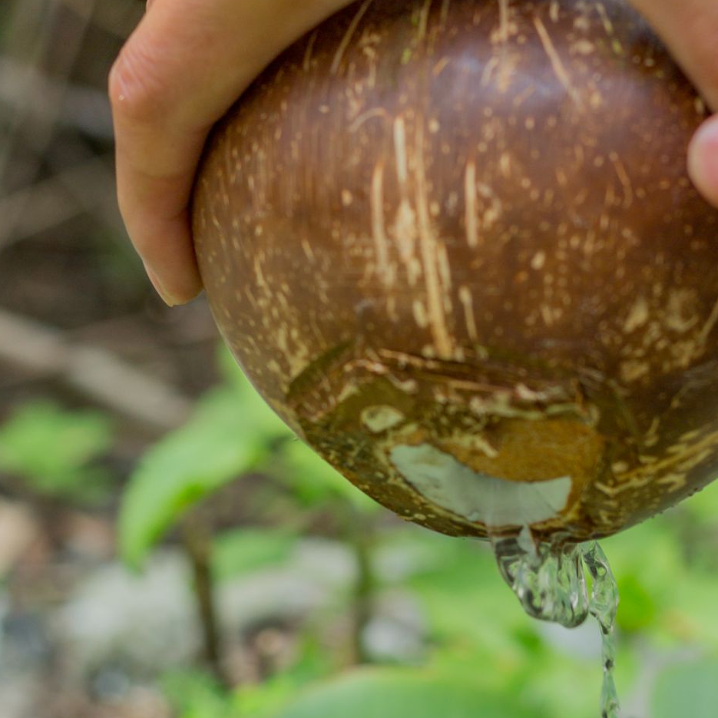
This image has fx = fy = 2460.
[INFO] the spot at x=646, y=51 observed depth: 404 millimeters
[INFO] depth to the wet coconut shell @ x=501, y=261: 403 millimeters
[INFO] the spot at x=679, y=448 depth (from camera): 434 millimeters
